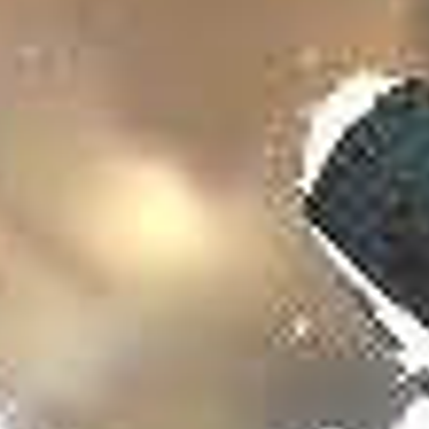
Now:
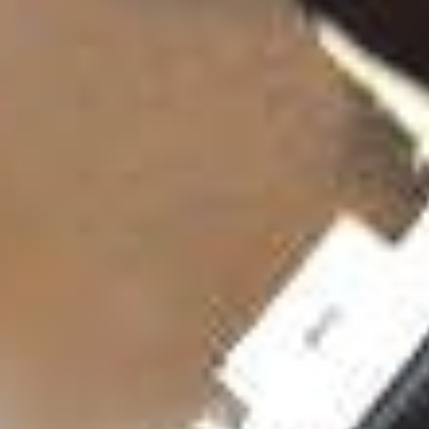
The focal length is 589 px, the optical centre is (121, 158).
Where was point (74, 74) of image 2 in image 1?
out of view
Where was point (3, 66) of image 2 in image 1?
out of view
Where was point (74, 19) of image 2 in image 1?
out of view
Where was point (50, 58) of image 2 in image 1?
out of view
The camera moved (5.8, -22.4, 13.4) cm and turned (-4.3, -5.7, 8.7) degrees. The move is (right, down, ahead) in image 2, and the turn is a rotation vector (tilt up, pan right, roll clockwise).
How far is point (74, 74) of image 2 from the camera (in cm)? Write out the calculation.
Same point in image 1: out of view, so can't triangulate
Depth by eye: about 11.5 cm
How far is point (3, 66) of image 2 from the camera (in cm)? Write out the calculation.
Same point in image 1: out of view, so can't triangulate
Depth by eye: about 12.6 cm
